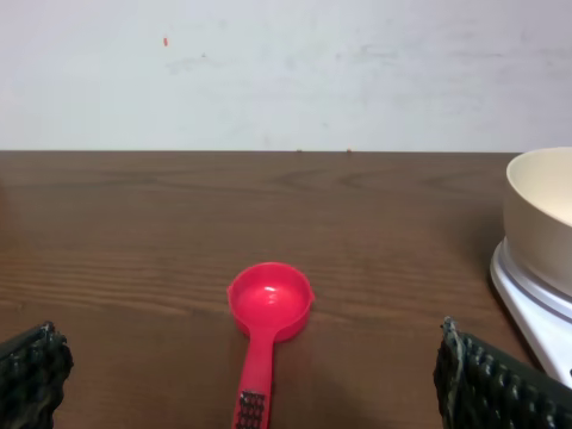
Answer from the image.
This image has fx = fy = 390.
**Do you see a scale anywhere? Return JSON.**
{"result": true}

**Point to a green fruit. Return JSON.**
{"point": null}

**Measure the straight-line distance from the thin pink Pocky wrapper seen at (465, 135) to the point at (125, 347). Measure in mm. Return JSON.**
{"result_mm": null}

**Please estimate how far the point at (26, 103) lies from the point at (161, 179). Measure in mm. Return JSON.**
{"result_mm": 278}

